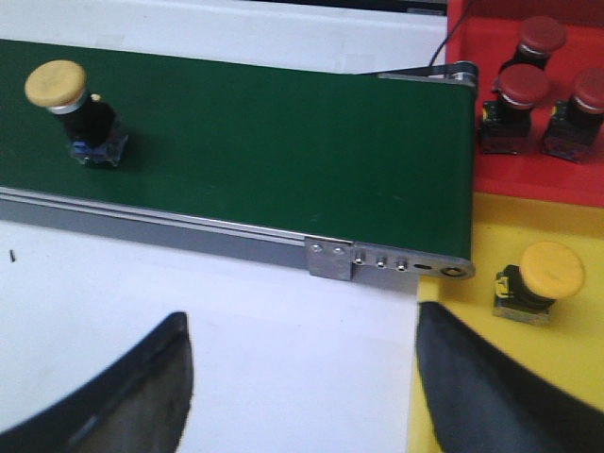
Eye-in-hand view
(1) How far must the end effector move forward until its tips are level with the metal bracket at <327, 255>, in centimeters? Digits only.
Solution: 20.3
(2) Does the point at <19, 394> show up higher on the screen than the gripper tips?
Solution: no
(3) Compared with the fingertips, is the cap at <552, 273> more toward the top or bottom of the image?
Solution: top
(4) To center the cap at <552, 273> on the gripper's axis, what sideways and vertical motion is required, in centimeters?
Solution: right 15.0; down 6.2
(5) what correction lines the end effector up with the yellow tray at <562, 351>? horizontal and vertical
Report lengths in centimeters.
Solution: right 18.3; down 13.6
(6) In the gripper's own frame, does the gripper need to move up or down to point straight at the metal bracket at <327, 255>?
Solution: down
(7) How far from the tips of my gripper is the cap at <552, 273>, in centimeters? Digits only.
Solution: 22.6
